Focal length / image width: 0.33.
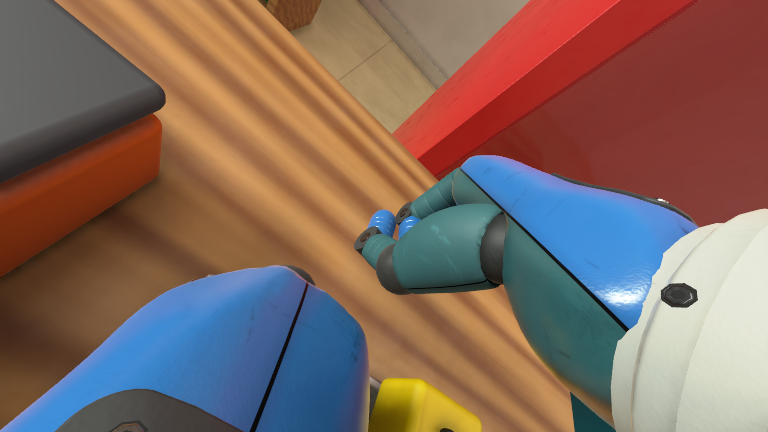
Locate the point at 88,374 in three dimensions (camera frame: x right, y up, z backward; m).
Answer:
(-0.035, -0.019, -0.032)

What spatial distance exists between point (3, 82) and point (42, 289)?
8.2 centimetres

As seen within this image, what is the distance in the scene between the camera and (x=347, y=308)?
0.192m

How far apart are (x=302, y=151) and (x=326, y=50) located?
174.0 cm

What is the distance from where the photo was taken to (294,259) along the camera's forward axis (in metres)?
0.183

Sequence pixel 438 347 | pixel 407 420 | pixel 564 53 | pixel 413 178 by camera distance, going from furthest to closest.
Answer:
pixel 564 53 → pixel 413 178 → pixel 438 347 → pixel 407 420

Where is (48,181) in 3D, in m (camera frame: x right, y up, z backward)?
(-0.113, 0.012, -0.091)

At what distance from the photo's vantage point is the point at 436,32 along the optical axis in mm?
2173

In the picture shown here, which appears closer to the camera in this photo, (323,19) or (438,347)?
(438,347)

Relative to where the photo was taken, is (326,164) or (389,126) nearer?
(326,164)

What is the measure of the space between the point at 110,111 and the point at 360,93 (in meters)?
1.757

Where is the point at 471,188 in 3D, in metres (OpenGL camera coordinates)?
(0.035, 0.011, -0.108)

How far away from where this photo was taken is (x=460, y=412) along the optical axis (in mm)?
136

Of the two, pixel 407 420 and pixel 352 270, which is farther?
pixel 352 270

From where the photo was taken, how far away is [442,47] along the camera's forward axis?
2228 millimetres

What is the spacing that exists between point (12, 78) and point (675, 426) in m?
0.170

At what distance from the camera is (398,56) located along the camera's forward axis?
2.242 metres

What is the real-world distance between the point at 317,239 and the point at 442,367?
14.6 cm

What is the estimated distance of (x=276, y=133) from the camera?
8.48 inches

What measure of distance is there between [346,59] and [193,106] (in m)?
1.825

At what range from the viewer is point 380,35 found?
219.3 centimetres

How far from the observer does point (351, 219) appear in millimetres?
227

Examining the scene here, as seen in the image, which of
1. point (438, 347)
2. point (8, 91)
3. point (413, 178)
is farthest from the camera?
point (413, 178)
